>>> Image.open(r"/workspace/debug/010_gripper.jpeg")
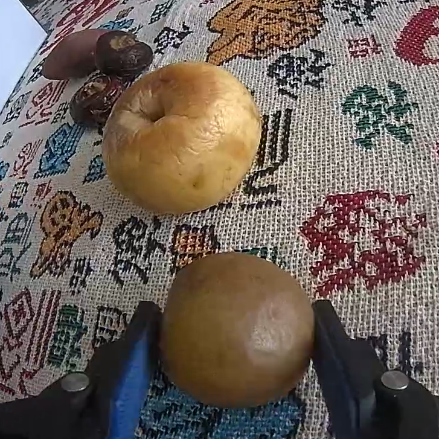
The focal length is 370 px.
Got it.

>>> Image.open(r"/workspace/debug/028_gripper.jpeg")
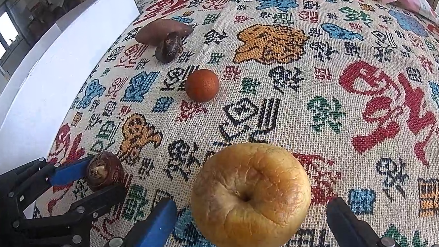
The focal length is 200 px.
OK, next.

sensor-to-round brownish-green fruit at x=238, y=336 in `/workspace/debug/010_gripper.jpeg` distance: 3.7in
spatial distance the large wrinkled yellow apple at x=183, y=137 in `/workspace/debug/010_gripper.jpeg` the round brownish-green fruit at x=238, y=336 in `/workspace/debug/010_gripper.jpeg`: 2.8in
